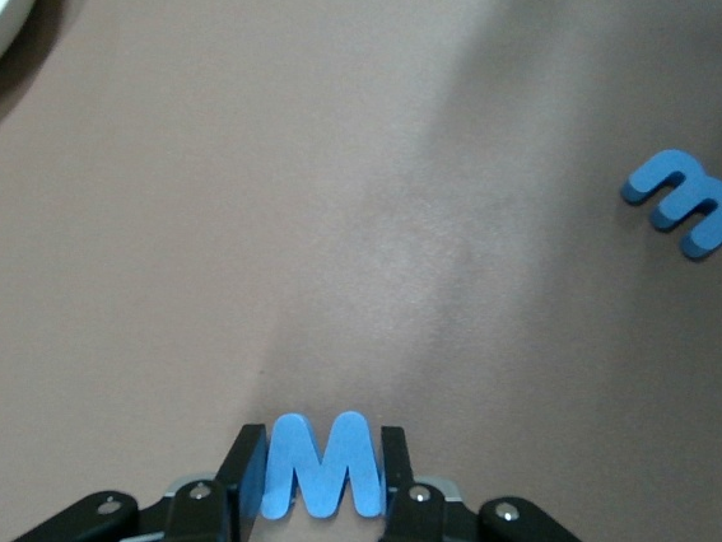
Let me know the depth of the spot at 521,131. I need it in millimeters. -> Looks like 192mm.
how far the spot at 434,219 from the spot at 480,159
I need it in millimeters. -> Straight line: 30mm.
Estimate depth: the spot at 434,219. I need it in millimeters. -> Somewhere near 184mm.
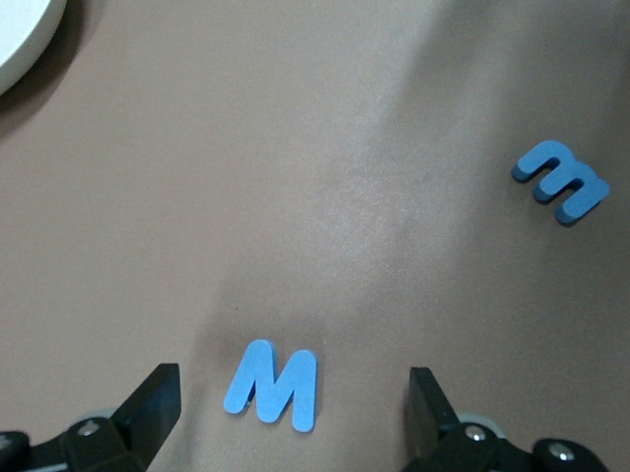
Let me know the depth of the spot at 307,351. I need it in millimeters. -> Looks like 164mm.
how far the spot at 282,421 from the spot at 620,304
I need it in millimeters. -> Straight line: 152mm.
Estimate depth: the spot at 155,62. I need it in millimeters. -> Somewhere near 223mm.
